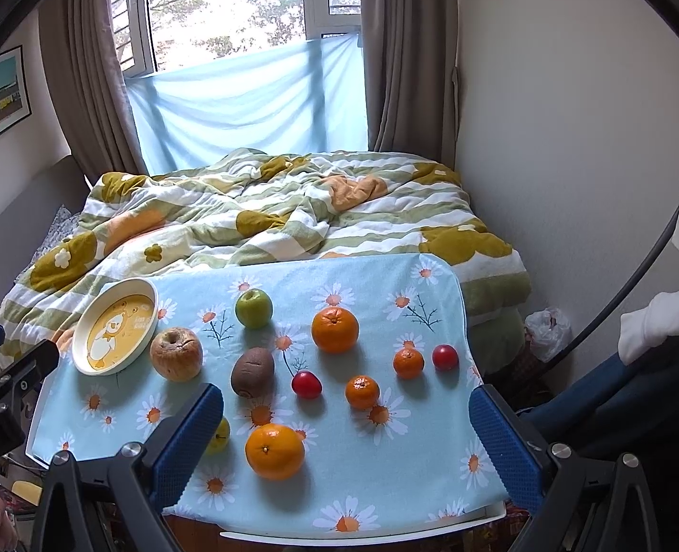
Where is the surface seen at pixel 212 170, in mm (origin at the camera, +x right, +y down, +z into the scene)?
(-595, -508, 1225)

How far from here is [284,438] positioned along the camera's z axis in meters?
0.242

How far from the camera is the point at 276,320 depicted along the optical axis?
40.3 cm

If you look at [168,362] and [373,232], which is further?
[373,232]

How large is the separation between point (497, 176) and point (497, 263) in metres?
0.570

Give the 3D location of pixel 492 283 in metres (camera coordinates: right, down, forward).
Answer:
(0.326, 0.010, 0.564)

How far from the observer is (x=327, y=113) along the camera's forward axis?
1419mm

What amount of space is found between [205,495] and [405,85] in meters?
1.541

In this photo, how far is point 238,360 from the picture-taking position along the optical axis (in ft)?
1.066

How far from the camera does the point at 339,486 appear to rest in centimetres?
23.8

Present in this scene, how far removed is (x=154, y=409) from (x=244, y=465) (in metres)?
0.153

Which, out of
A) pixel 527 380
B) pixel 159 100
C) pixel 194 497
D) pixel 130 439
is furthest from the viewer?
pixel 159 100

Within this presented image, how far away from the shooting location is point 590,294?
527 mm

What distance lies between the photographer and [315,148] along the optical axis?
1.539 meters

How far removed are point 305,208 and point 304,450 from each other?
0.718m

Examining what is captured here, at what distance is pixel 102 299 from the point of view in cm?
41.5

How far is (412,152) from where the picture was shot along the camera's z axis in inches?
56.00

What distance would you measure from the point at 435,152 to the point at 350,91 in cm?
55.3

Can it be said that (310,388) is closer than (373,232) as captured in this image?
Yes

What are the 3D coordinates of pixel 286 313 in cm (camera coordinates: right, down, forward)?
(-7.6, 5.3, 41.0)

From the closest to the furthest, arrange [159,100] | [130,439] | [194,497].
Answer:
[194,497]
[130,439]
[159,100]

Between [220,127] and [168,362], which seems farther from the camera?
[220,127]

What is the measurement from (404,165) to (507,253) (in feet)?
2.346
